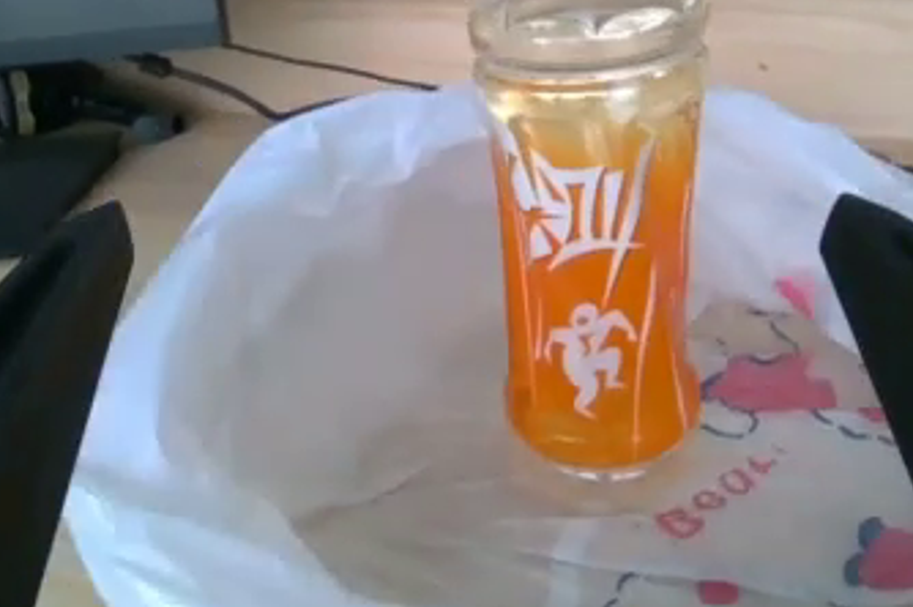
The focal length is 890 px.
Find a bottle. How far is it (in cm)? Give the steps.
Pixel: (589, 17)
Opposite edges: (493, 125), (695, 125)
Apparent span = 695 − 493 = 202 px
Physical span ≈ 6.1 cm
Depth = focal length × physical span ÷ apparent span = 890 × 6.1 ÷ 202 = 26.9 cm
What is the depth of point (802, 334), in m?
0.372
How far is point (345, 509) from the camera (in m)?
0.333
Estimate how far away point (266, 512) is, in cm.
26.2
